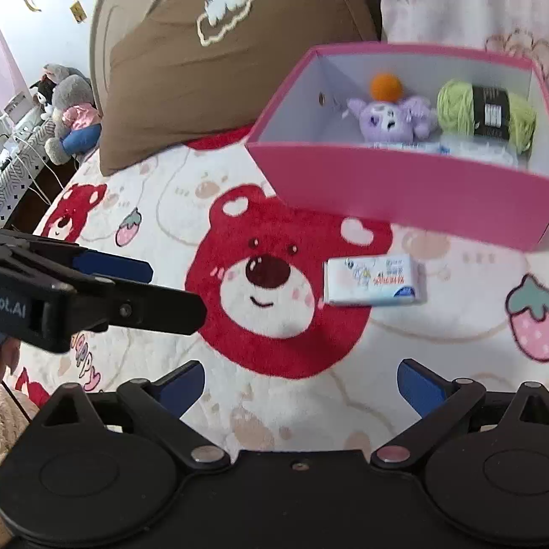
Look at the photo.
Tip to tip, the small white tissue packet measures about 9.6 cm.
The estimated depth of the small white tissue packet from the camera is 27.6 cm.
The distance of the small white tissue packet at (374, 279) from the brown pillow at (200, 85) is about 43.7 cm.
